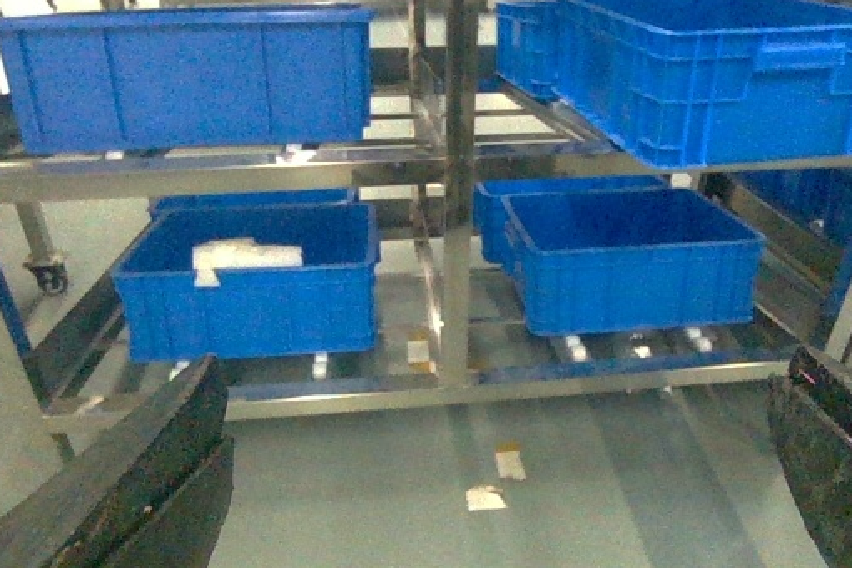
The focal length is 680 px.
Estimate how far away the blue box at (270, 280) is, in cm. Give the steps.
Actual size ≈ 40.8 cm
Endpoints: (118, 288), (373, 276)
Size in pixels = √((373 − 118)² + (288 − 276)²) = 255 px
Distance = focal length × actual size ÷ size in pixels = 680 × 40.8 ÷ 255 = 108.8 cm
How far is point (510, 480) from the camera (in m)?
1.270
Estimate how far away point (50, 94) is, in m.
0.862
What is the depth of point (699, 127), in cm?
79.4
